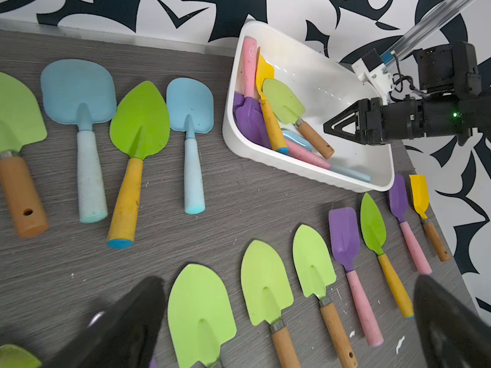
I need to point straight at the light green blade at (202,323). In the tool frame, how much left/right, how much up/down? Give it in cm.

left by 9.7 cm, down by 23.2 cm

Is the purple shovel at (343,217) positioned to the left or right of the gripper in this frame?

right

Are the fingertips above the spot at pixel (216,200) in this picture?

no

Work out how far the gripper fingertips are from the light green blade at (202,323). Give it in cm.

about 28.1 cm

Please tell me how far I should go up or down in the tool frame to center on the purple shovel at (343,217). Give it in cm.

down by 23.1 cm

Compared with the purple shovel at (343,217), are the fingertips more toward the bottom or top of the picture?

bottom

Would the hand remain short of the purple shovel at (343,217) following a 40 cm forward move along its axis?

no

